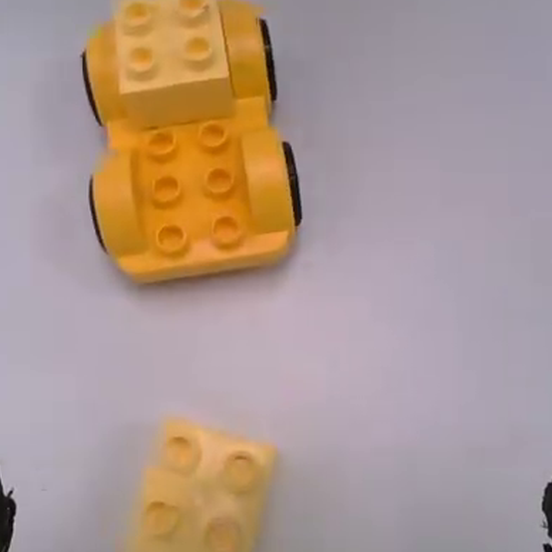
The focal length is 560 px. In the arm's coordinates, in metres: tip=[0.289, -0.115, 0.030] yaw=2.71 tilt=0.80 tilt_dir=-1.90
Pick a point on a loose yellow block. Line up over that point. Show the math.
Loose yellow block: at (194, 527)
Going straight down, the gripper lands at: (298, 489)
Gap right in the picture ≈ -0.024 m
Gap up in the picture ≈ -0.009 m
Picture right, in the arm's axes = (cos(yaw), sin(yaw)) = (cos(2.71), sin(2.71)) = (-0.908, 0.418)
Picture up, in the arm's axes = (-sin(yaw), cos(yaw)) = (-0.418, -0.908)
Move = gap right × picture right + gap up × picture up = -0.024 × (-0.908, 0.418) + (-0.009) × (-0.418, -0.908) = (0.026, -0.002) m
Goal = tip + move = (0.289, -0.115) + (0.026, -0.002) = (0.315, -0.117) m
Length of the move = √(0.026² + (-0.002)²) = 0.026 m
Lined up before moving (within 0.02 m)? 0.026 ≥ 0.02, so no
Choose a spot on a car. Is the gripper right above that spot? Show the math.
Car: at (266, 177)
Going straight down, the gripper lands at: (298, 489)
Gap right in the picture ≈ -0.005 m
Gap up in the picture ≈ 0.082 m
Picture right, in the arm's axes = (cos(yaw), sin(yaw)) = (cos(2.71), sin(2.71)) = (-0.908, 0.418)
Picture up, in the arm's axes = (-sin(yaw), cos(yaw)) = (-0.418, -0.908)
Move = gap right × picture right + gap up × picture up = -0.005 × (-0.908, 0.418) + 0.082 × (-0.418, -0.908) = (-0.030, -0.077) m
Goal = tip + move = (0.289, -0.115) + (-0.030, -0.077) = (0.259, -0.192) m
Length of the move = √((-0.030)² + (-0.077)²) = 0.083 m
Lined up (within 0.02 m)? 0.083 ≥ 0.02, so no
